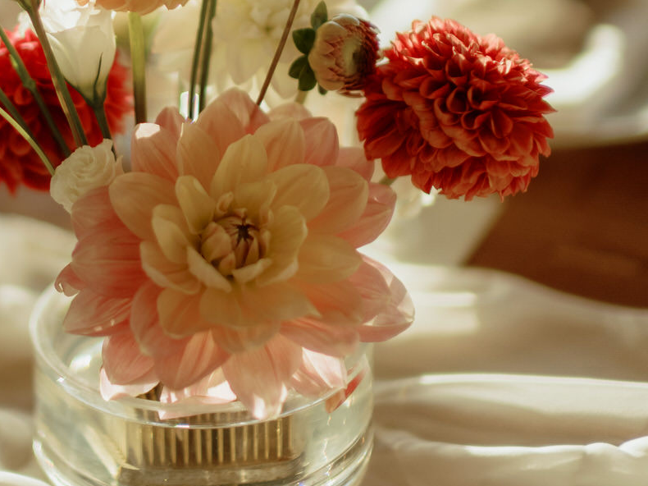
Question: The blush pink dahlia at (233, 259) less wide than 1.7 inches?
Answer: No.

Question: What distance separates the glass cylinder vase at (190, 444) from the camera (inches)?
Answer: 21.0 inches.

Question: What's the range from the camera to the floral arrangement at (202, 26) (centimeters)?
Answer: 54.5 centimeters.

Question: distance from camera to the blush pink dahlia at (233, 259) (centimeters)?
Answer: 49.2 centimeters.

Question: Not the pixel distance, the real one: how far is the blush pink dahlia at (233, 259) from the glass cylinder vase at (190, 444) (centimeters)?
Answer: 7.6 centimeters.

